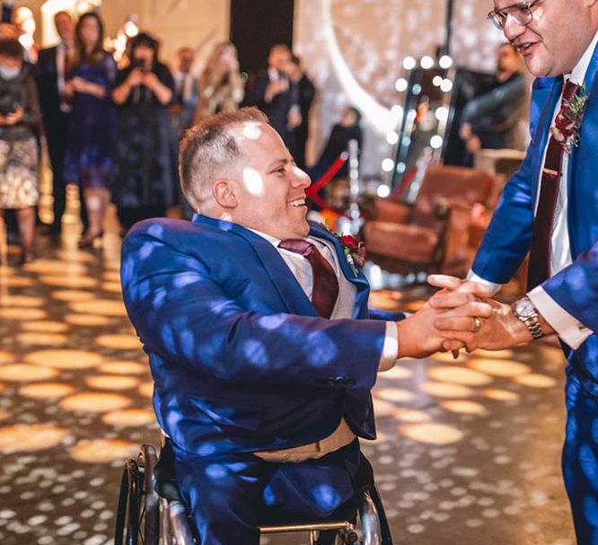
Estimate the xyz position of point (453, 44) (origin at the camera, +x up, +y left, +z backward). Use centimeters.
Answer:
(232, -157, -991)

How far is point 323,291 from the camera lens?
1783 mm

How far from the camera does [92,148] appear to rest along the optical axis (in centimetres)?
754

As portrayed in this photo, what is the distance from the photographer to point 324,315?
69.6 inches

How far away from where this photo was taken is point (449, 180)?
7.07m

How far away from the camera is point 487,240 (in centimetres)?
212

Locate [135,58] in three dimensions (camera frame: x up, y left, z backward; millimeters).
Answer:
(1588, 1218, -7220)

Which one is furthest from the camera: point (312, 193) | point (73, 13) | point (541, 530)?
point (73, 13)

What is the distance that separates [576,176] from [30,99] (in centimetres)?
522

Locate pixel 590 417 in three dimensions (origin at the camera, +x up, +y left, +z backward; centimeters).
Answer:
(-27, -55, -182)

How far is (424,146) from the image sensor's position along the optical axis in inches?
368

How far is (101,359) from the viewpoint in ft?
14.7

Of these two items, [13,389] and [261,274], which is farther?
[13,389]

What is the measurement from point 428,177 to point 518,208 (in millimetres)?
5223

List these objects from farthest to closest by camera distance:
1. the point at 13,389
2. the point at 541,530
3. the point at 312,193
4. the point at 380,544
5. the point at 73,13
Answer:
the point at 73,13 → the point at 312,193 → the point at 13,389 → the point at 541,530 → the point at 380,544

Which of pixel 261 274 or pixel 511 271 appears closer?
pixel 261 274

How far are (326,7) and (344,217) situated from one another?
320 centimetres

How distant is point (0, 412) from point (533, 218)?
2.41 meters

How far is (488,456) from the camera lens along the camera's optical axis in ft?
11.4

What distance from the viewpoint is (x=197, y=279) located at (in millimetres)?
1612

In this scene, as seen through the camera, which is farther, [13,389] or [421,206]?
[421,206]

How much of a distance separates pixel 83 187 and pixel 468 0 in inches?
176

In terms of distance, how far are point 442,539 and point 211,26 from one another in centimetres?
1035
